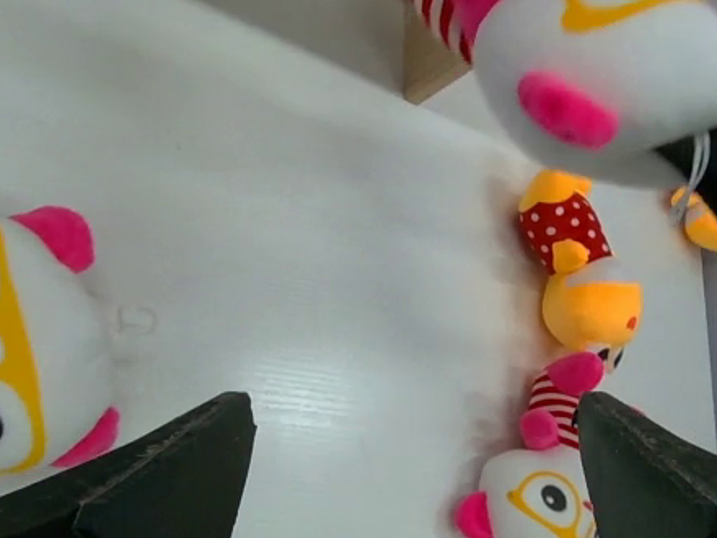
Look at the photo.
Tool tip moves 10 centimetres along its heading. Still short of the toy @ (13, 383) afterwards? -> no
